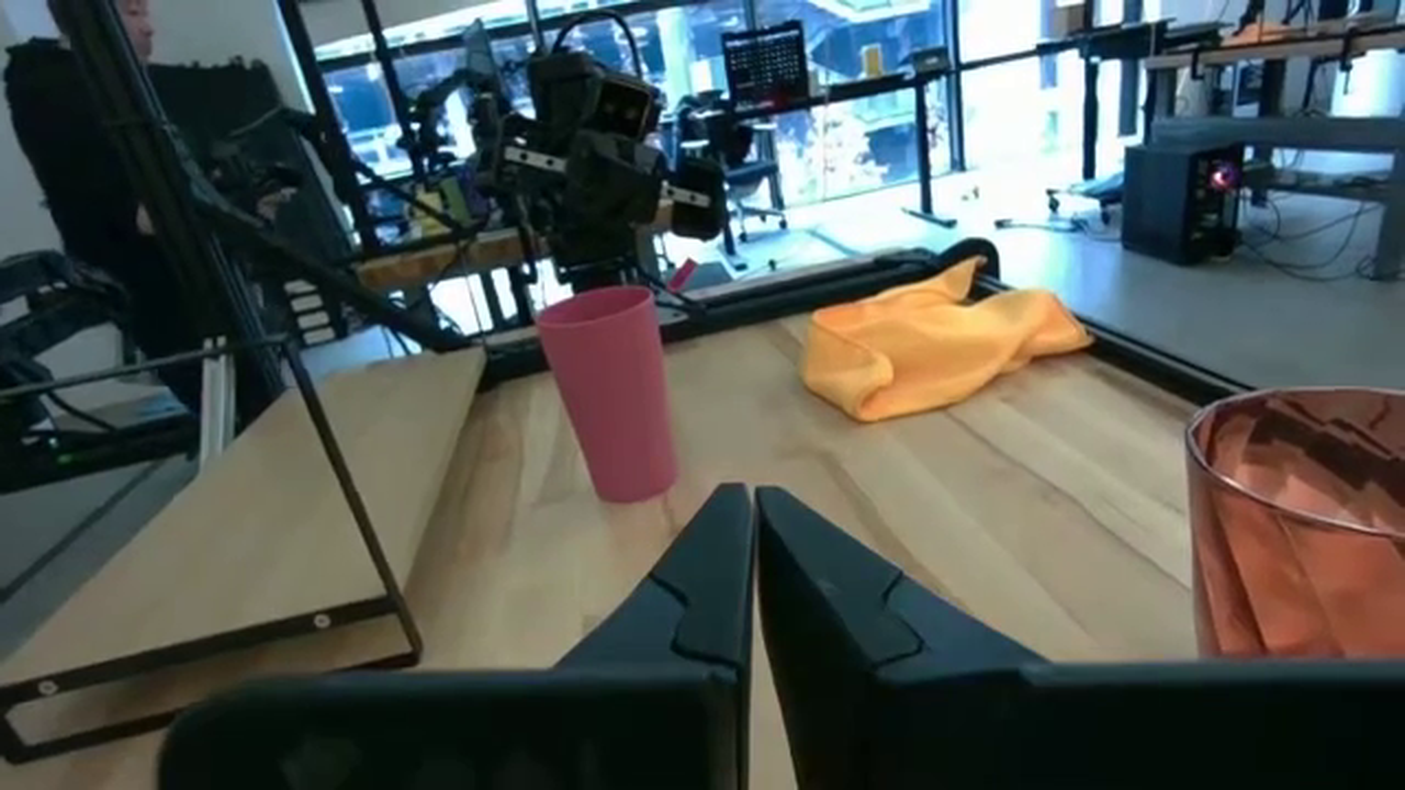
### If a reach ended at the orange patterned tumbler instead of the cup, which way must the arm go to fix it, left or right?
left

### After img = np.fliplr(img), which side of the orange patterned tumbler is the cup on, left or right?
right

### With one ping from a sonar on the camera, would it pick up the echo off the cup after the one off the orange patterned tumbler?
yes

